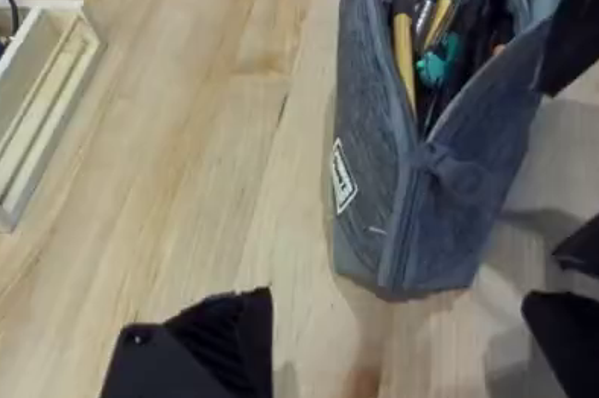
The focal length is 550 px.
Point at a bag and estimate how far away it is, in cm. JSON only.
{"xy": [418, 187], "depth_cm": 24.6}
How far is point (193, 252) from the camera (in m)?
0.34
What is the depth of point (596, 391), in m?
0.16
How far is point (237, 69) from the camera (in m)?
0.41
